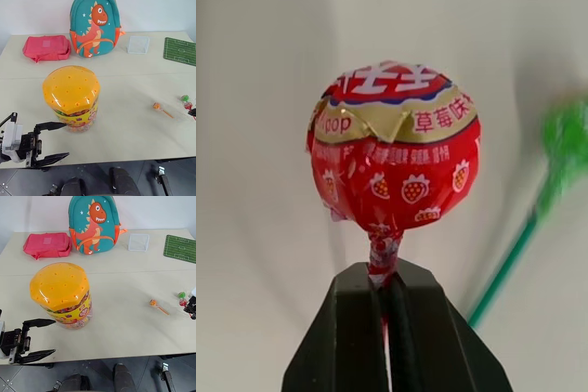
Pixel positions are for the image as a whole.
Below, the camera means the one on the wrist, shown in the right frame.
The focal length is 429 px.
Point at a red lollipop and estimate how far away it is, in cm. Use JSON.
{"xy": [394, 153], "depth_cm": 7.4}
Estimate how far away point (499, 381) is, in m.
0.065
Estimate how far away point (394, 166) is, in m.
0.074
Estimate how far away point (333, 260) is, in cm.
14.1
